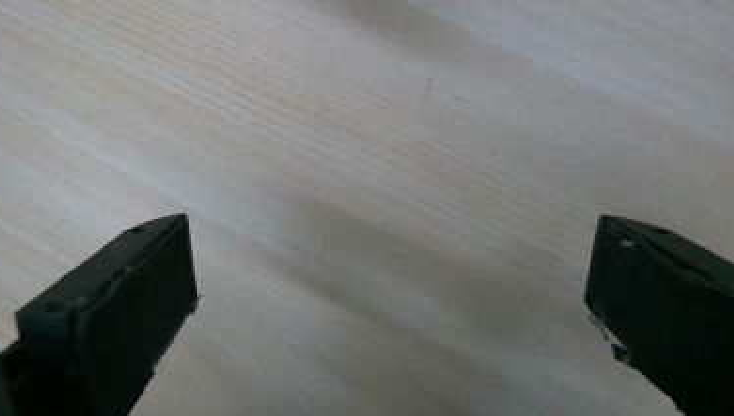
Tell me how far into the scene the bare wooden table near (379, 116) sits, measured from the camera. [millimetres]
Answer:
It's about 118 millimetres away.
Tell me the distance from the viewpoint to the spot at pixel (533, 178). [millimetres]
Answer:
Looks like 115 millimetres.
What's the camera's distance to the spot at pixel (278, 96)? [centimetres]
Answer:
Close to 12.0 centimetres.
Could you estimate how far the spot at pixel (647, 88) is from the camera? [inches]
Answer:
Maybe 4.4 inches.
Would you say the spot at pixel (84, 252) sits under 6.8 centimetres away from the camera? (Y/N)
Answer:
N
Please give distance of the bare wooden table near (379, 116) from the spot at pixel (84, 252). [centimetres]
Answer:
Looks like 9.8 centimetres.
